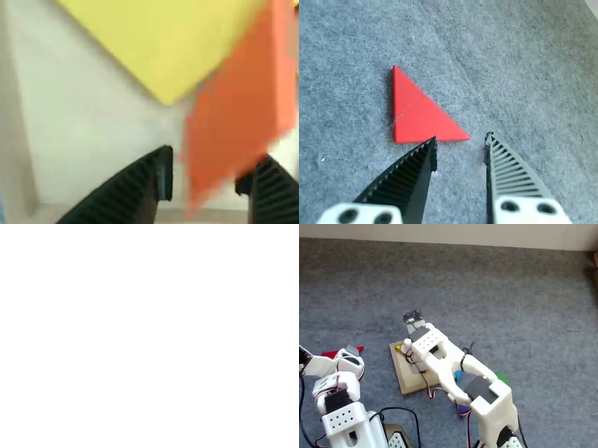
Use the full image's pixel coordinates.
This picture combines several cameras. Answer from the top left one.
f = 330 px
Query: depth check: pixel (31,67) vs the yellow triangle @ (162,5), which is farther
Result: pixel (31,67)
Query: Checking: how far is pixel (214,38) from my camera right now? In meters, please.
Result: 0.081 meters
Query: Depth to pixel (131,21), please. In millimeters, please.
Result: 81 millimeters
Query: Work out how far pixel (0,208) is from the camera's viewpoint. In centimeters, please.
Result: 13.3 centimeters
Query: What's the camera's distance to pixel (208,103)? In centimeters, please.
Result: 8.9 centimeters
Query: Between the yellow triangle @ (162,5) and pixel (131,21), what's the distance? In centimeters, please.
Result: 0.8 centimeters
